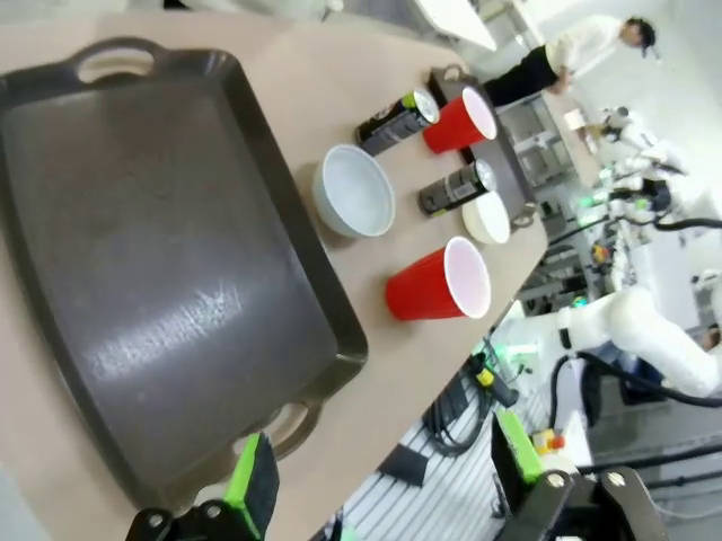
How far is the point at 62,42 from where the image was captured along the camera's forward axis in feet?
0.887

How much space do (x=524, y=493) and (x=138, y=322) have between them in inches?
12.18

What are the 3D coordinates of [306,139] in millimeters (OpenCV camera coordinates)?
(-60, -184, 514)

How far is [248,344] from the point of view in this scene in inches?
15.21

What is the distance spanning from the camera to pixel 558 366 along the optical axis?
1.002m

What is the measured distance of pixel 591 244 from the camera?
2346mm

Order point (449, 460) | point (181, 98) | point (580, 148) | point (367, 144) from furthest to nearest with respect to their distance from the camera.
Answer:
point (580, 148) > point (449, 460) > point (367, 144) > point (181, 98)

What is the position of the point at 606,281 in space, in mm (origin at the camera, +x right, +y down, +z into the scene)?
(1661, 12, 2326)

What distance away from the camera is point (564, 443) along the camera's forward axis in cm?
98.5

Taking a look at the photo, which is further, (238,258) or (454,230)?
(454,230)

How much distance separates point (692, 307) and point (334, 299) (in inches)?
105.97

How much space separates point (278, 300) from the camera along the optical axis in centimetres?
42.7

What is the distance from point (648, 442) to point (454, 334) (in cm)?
346.8

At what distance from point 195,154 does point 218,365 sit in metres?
0.210

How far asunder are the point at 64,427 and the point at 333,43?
65.8 centimetres

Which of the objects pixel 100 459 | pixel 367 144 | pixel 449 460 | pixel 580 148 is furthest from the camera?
pixel 580 148

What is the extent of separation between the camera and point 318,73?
56.6 cm

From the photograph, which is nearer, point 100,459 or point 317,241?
point 100,459

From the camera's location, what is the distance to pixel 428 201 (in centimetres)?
62.8

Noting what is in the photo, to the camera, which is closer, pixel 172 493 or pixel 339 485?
pixel 172 493

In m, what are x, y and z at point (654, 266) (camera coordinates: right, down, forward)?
(2.003, -0.085, 2.194)

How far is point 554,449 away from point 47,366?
1155 millimetres

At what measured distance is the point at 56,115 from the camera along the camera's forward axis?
268mm
